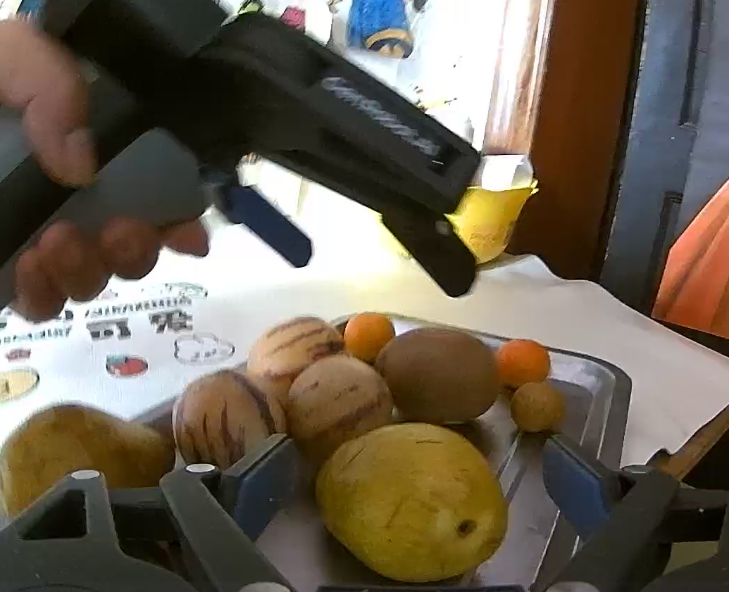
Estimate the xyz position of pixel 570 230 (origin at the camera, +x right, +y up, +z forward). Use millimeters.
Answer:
(295, 97, 719)

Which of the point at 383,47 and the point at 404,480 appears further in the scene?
the point at 383,47

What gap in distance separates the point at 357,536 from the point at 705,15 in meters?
0.85

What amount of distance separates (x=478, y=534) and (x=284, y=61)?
143mm

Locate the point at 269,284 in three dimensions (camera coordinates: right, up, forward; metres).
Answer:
(-0.084, 0.011, 0.463)

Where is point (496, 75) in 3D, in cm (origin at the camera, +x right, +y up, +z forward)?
(16.5, 28.9, 63.1)

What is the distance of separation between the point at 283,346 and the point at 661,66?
2.405 feet

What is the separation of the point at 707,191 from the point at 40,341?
0.85m

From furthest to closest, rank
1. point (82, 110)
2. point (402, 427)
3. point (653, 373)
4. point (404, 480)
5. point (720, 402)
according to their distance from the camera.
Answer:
point (653, 373) > point (720, 402) > point (402, 427) > point (404, 480) > point (82, 110)

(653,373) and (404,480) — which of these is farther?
(653,373)

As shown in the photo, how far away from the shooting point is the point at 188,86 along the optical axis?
140 millimetres

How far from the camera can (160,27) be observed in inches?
4.75

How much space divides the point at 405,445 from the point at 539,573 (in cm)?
7.1

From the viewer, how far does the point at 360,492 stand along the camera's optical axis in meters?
0.15

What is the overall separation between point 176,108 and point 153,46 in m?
0.03

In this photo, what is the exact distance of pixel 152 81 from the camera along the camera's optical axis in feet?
0.46

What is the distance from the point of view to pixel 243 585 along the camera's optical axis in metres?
0.06

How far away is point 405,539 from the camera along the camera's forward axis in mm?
142

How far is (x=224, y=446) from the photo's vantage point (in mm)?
196

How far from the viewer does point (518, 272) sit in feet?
1.92

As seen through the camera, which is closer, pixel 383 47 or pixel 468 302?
pixel 468 302

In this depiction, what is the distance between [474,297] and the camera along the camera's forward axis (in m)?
0.49

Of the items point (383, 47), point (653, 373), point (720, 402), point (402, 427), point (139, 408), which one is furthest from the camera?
point (383, 47)
